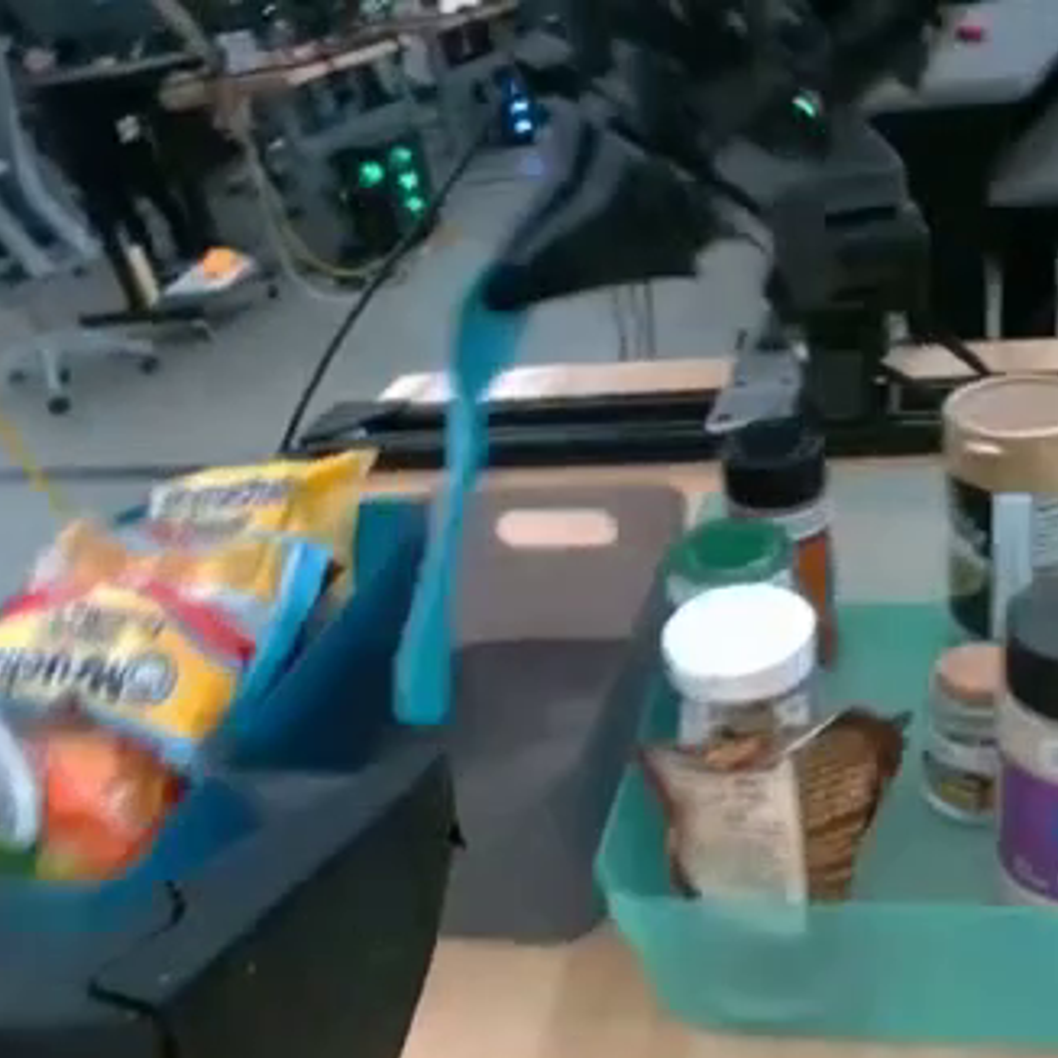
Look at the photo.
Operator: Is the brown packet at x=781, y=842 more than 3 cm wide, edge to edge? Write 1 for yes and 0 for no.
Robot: 1
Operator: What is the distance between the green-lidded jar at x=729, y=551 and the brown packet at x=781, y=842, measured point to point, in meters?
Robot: 0.113
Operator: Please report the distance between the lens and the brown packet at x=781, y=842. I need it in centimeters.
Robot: 27.5
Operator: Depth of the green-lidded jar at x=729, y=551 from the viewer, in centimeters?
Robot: 35.5
